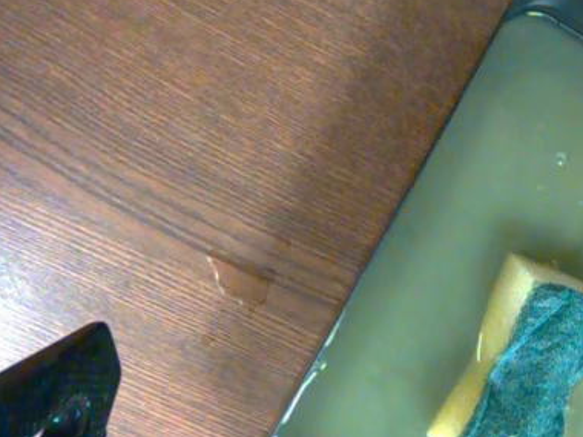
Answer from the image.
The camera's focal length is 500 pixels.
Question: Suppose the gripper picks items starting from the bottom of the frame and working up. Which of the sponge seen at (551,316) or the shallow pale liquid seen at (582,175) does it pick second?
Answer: the shallow pale liquid

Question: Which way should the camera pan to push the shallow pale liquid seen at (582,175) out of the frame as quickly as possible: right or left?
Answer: left

